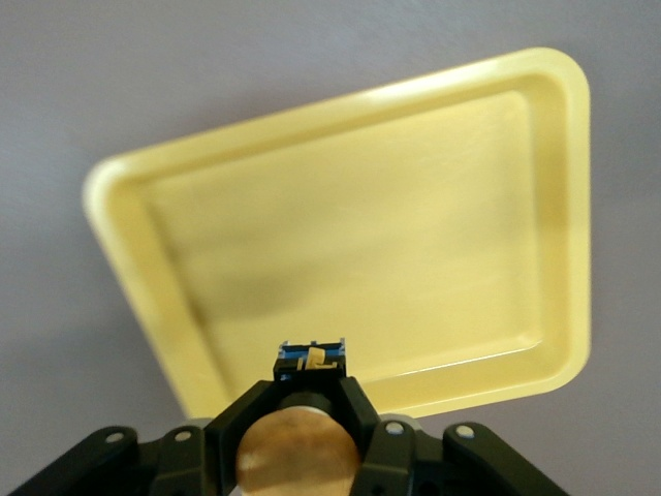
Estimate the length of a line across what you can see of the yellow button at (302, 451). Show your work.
Physical size ≈ 3.8 cm
Endpoints: (238, 451), (356, 451)
Size in the image = 356 - 238 = 118 px
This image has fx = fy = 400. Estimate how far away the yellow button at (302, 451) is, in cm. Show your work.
Distance = focal length * physical size / size in the image = 400 * 3.8 / 118 = 12.9 cm
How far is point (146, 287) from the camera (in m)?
0.299
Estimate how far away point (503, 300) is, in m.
0.329
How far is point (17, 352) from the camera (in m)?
0.343
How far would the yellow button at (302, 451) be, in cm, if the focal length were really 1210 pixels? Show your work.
Distance = focal length * physical size / size in the image = 1210 * 3.8 / 118 = 39.0 cm
